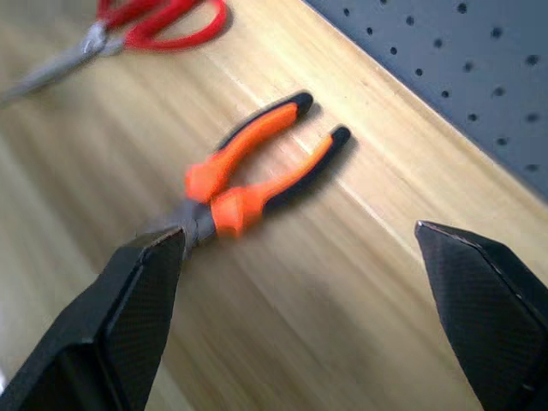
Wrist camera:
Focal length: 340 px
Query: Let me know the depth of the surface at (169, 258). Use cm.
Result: 8.7 cm.
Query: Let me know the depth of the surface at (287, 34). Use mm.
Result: 261 mm.
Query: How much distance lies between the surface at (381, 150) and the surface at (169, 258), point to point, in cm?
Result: 17.8 cm.
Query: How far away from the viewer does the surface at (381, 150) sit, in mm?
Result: 226 mm.
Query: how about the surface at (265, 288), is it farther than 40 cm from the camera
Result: No.
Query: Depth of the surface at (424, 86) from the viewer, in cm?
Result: 25.4 cm.
